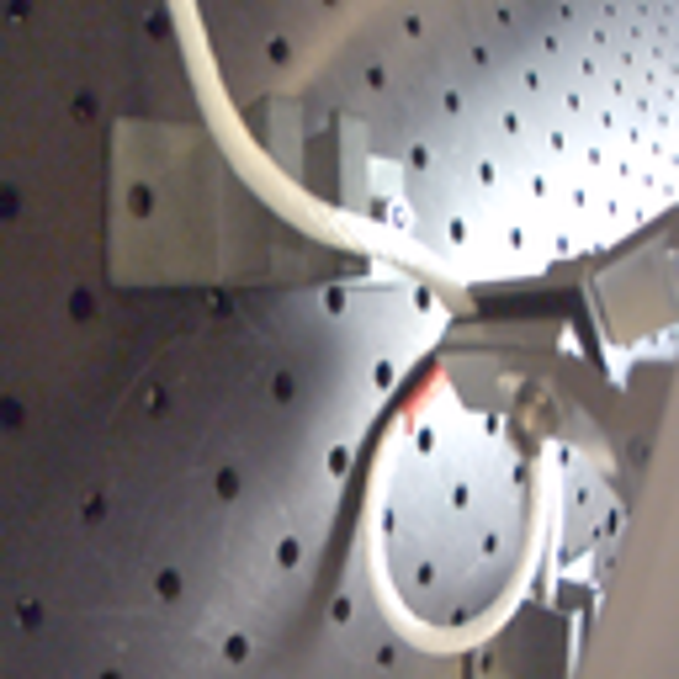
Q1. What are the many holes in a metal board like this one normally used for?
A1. Fastening parts in place

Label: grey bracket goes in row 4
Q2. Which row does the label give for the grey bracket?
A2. The label says it goes in row 4.

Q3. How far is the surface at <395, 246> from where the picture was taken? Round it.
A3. About 12 centimeters from the camera.

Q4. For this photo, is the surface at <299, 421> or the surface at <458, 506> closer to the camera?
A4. I'd say the surface at <299, 421>.

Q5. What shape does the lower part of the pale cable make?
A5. It curves into a U shape.

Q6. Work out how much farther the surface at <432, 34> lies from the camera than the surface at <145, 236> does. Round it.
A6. Just about 6 centimeters.

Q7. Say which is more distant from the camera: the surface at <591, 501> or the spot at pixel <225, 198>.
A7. It's the surface at <591, 501>.

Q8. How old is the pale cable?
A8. Can't tell from the photo

